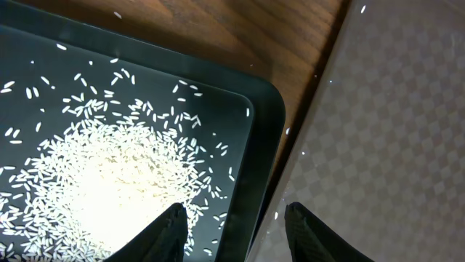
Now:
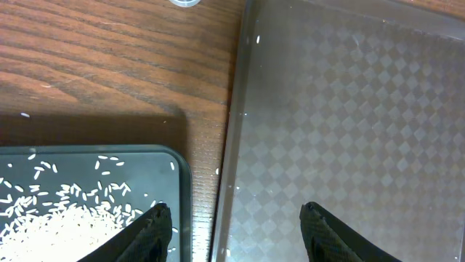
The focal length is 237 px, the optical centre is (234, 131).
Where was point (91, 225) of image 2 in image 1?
[154, 149]
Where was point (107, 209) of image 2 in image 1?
[173, 138]
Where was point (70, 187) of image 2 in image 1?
[143, 103]
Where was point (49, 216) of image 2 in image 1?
[115, 127]
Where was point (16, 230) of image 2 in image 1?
[80, 132]
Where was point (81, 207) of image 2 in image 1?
[148, 128]
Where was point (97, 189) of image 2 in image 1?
[169, 114]
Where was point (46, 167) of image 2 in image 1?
[125, 75]
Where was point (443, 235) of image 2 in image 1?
out of view
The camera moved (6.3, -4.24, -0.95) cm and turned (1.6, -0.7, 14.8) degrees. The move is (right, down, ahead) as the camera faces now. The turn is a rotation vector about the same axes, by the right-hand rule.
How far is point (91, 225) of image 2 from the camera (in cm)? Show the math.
Match in image 1: (154, 149)
Lens distortion: small
Without the rotation = (154, 149) rotated by (-1.6, 0.7, -14.8) degrees = (165, 175)
Disparity in x = 165 - 91 = 74 px
Pixels from centre = 165 - 234 = -69 px
Depth = (focal length * move right - pixels from centre * move ahead) / disparity = (237 * 6.3 - (-69) * (-0.95)) / 74 = (1493.1 - 65.55) / 74 = 1427.55 / 74 = 19.3 cm
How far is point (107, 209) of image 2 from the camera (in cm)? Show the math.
Match in image 1: (173, 138)
Lens distortion: small
Without the rotation = (173, 138) rotated by (-1.6, 0.7, -14.8) degrees = (181, 160)
Disparity in x = 181 - 107 = 74 px
Pixels from centre = 181 - 234 = -53 px
Depth = (focal length * move right - pixels from centre * move ahead) / disparity = (237 * 6.3 - (-53) * (-0.95)) / 74 = (1493.1 - 50.35) / 74 = 1442.75 / 74 = 19.5 cm
